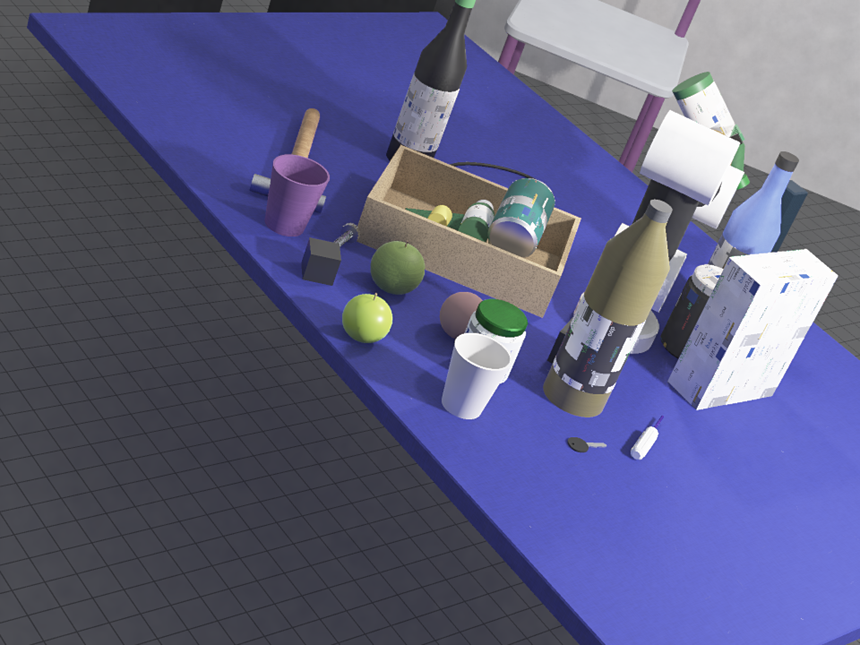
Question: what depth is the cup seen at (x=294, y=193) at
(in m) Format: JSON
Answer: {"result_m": 2.2}

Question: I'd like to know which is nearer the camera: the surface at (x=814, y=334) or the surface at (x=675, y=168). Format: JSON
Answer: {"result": "surface at (x=675, y=168)"}

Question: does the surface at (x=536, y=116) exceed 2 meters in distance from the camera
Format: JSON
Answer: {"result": true}

